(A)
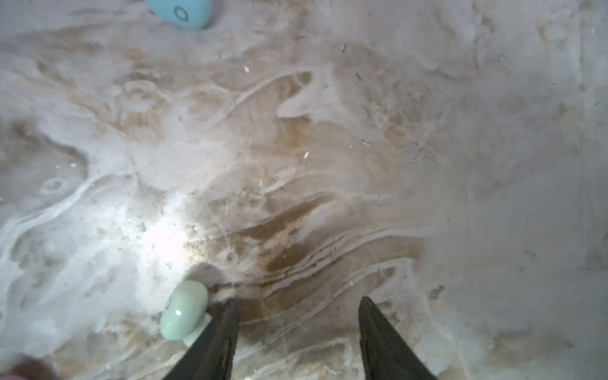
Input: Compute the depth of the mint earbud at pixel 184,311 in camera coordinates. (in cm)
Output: About 8.6 centimeters.
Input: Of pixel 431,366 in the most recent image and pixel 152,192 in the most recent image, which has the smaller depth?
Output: Pixel 152,192 in the most recent image is nearer.
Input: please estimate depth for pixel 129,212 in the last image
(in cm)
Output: It's about 8.6 centimeters away.
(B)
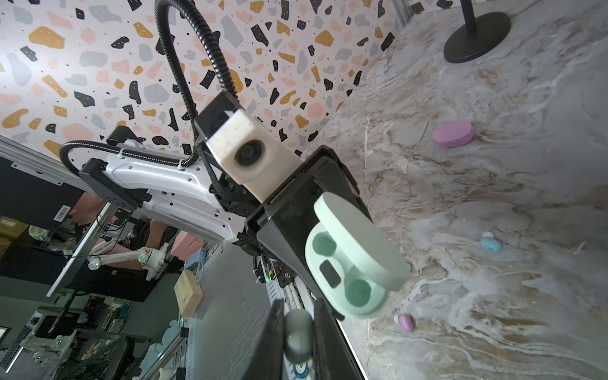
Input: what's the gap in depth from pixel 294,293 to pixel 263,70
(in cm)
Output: My estimate is 18.1 centimeters.
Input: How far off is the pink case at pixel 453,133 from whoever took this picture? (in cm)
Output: Roughly 38.4 centimeters.
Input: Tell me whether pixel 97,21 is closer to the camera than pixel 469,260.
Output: No.
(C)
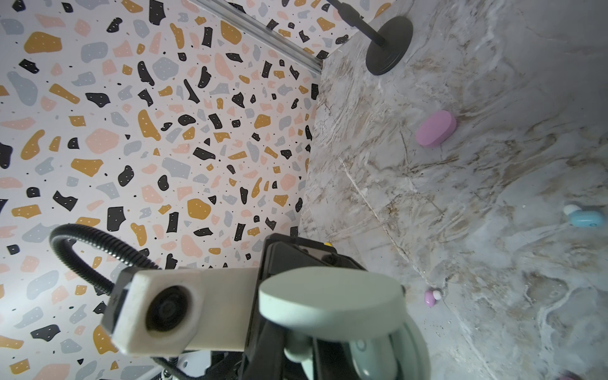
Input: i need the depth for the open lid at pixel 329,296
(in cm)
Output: About 6.6 centimeters.
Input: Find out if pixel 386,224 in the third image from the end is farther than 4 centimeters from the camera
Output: Yes.
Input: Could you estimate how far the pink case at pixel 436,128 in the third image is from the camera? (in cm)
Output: 34.6 centimeters.
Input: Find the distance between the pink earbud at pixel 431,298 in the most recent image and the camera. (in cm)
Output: About 32.1 centimeters from the camera.
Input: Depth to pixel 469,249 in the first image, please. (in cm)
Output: Its depth is about 11.1 centimeters.
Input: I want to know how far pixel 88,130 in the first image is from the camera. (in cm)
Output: Looks like 8.1 centimeters.
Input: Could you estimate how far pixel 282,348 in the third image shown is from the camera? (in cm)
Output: About 6.8 centimeters from the camera.
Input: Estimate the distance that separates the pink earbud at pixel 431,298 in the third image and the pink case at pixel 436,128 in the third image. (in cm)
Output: About 24.9 centimeters, straight-line.
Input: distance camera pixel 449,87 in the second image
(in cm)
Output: Looks like 46.4 centimeters.
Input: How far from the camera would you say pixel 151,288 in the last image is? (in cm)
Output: Roughly 9.8 centimeters from the viewpoint.
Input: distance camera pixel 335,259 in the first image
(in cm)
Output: 10.1 centimeters, roughly.
